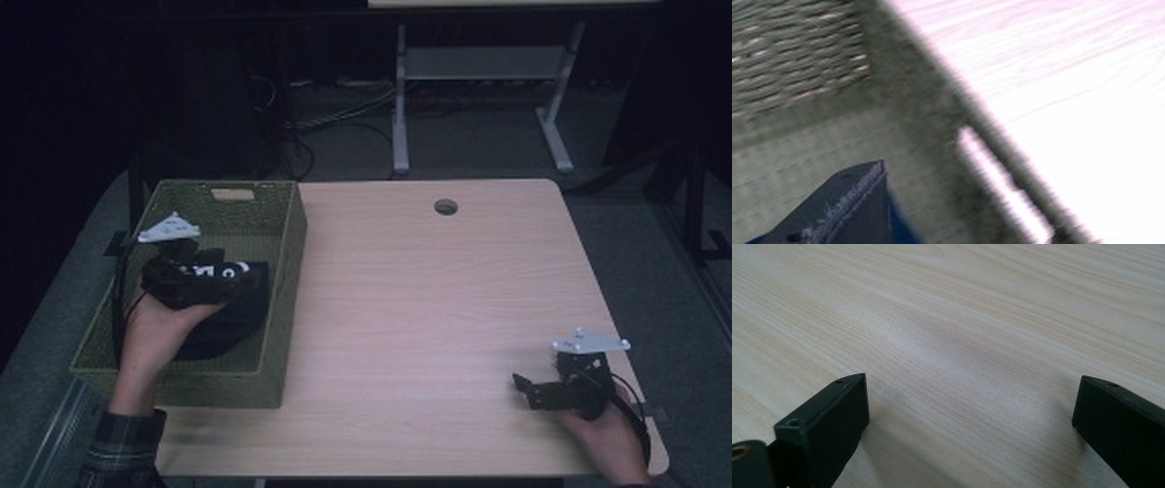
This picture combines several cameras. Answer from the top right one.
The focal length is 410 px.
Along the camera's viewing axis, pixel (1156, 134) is 35.0 cm out.
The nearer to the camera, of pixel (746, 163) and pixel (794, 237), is pixel (794, 237).
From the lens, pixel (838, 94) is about 36.0 cm away.
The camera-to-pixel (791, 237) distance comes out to 6.6 cm.
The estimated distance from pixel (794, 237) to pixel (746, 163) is 27.3 cm.
